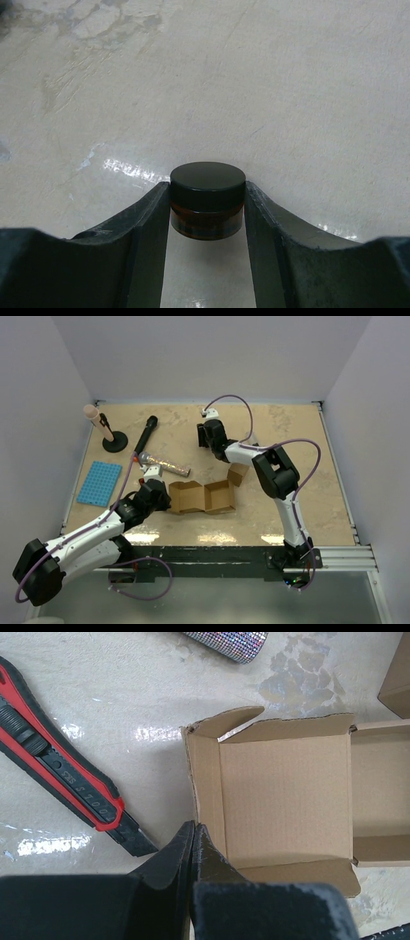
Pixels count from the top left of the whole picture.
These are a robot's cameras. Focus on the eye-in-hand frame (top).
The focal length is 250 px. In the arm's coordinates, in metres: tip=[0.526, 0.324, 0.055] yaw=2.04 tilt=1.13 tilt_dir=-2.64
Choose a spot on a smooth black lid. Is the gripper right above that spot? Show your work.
Smooth black lid: at (207, 178)
Where the gripper would land: (207, 188)
Gap right in the image ≈ 0.000 m
Gap up in the image ≈ 0.004 m
Image right, in the arm's axes = (cos(yaw), sin(yaw)) = (cos(2.04), sin(2.04)) = (-0.452, 0.892)
Image up, in the arm's axes = (-sin(yaw), cos(yaw)) = (-0.892, -0.452)
Move = gap right × image right + gap up × image up = 0.000 × (-0.452, 0.892) + 0.004 × (-0.892, -0.452) = (-0.004, -0.002) m
New position = tip + move = (0.526, 0.324) + (-0.004, -0.002) = (0.522, 0.322) m
Distance to move = √((-0.004)² + (-0.002)²) = 0.004 m
Lined up (within 0.02 m)? 0.004 < 0.02, so yes
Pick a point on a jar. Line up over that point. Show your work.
Jar: at (207, 221)
Where the gripper would land: (207, 188)
Gap right in the image ≈ 0.000 m
Gap up in the image ≈ -0.019 m
Image right, in the arm's axes = (cos(yaw), sin(yaw)) = (cos(2.04), sin(2.04)) = (-0.452, 0.892)
Image up, in the arm's axes = (-sin(yaw), cos(yaw)) = (-0.892, -0.452)
Move = gap right × image right + gap up × image up = 0.000 × (-0.452, 0.892) + (-0.019) × (-0.892, -0.452) = (0.017, 0.009) m
New position = tip + move = (0.526, 0.324) + (0.017, 0.009) = (0.543, 0.333) m
Distance to move = √(0.017² + 0.009²) = 0.019 m
Lined up already (within 0.02 m)? 0.019 < 0.02, so yes
